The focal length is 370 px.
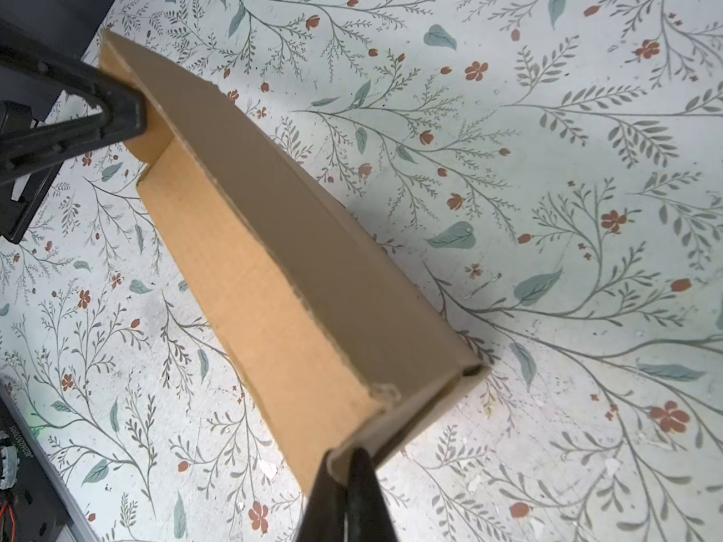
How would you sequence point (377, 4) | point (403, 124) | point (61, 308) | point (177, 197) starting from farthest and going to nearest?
point (61, 308) > point (377, 4) > point (403, 124) > point (177, 197)

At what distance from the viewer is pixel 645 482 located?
0.689 feet

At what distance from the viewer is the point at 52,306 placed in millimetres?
396

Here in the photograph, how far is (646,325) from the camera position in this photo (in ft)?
0.731

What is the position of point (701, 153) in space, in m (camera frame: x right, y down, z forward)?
(0.203, -0.066, 0.230)

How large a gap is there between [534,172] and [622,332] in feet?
0.353

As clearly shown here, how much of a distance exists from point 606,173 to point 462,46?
0.143 m

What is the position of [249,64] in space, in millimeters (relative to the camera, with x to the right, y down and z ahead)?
(-115, -198, 371)

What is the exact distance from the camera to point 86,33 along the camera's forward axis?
50.2 centimetres

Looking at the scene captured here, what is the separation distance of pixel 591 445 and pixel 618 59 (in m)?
0.233

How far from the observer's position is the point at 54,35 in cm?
47.6

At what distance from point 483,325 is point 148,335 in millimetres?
293

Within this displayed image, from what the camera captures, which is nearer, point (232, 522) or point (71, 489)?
point (232, 522)

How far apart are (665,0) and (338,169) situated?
0.248 m

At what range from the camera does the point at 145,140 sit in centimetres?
15.4

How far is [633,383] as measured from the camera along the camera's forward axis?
0.722ft

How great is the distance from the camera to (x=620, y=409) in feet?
0.721

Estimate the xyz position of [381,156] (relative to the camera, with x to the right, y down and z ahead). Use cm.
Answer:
(1.5, -8.8, 30.1)

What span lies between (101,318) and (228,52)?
0.946ft

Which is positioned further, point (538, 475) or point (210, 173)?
point (538, 475)

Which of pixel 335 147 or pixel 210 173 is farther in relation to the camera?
pixel 335 147

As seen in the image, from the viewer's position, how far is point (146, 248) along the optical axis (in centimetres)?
36.7

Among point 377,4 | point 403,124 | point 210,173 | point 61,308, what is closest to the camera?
point 210,173
